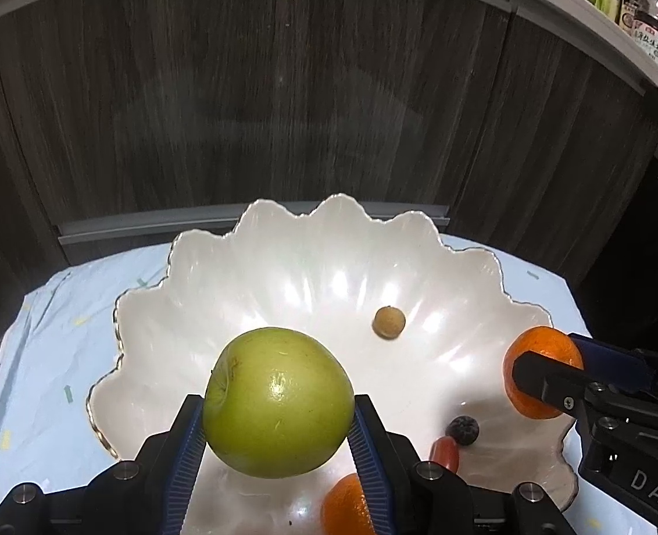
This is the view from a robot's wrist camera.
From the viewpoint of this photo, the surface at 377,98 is 0.39 m away.
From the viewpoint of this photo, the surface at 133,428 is 0.15 m away.
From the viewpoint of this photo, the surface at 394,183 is 0.48 m away.
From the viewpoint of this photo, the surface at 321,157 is 0.43 m away.
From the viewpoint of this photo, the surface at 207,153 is 0.39 m away.
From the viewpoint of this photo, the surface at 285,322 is 0.26 m away.
